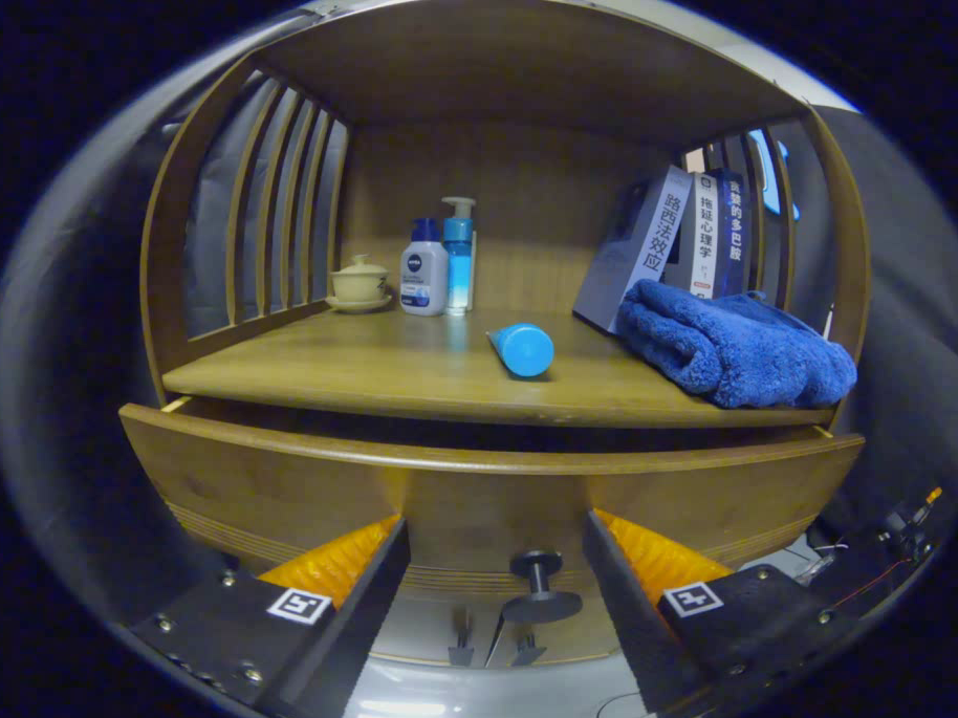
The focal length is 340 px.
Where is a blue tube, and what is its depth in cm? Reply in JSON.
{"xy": [522, 349], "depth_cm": 20.5}
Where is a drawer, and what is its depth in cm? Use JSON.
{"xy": [491, 488], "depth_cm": 13.7}
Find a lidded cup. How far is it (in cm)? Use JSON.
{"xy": [360, 281], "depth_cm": 38.3}
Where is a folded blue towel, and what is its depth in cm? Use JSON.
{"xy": [737, 351], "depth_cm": 16.5}
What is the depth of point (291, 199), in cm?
27.7
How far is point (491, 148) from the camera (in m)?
0.394
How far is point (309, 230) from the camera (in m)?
0.343
